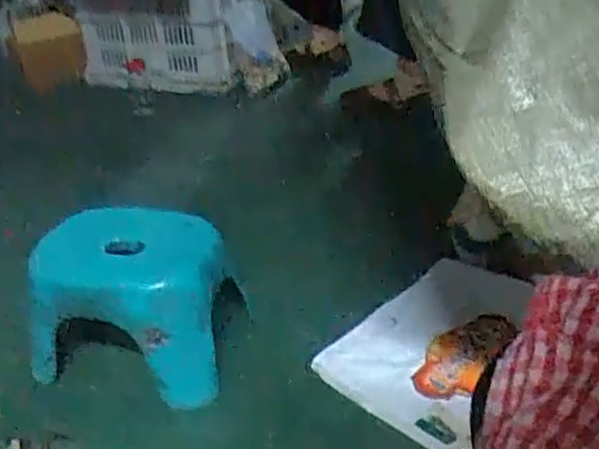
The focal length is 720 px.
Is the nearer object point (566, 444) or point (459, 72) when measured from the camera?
point (566, 444)

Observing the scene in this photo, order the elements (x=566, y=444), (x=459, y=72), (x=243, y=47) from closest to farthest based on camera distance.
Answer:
(x=566, y=444), (x=459, y=72), (x=243, y=47)

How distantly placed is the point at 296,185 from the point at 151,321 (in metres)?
0.307

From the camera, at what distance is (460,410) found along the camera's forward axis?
0.928 m

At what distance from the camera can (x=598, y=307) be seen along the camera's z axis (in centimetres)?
32.4

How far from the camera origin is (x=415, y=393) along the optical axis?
1004 mm

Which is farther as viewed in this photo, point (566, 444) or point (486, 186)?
point (486, 186)

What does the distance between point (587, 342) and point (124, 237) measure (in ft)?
2.803

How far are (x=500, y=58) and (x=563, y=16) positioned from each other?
0.074 metres

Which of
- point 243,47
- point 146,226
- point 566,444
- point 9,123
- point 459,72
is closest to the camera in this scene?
point 566,444

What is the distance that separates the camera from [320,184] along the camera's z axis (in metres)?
1.112

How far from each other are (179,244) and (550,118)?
25.76 inches

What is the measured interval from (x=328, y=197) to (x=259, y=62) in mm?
1075

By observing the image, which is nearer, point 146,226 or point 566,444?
point 566,444

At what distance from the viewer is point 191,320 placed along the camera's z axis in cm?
103.5

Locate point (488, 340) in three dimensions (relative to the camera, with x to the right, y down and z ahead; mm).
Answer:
(276, 170, 1060)

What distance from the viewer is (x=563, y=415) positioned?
0.289 metres

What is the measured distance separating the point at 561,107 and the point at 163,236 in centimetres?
64.5

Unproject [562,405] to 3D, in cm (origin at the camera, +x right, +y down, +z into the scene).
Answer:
(10.5, 7.2, 29.2)

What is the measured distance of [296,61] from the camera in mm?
2145

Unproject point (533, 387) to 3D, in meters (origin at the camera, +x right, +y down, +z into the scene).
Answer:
(0.099, 0.069, 0.307)

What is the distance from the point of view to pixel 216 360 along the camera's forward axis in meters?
1.060

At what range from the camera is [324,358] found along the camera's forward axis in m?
1.050
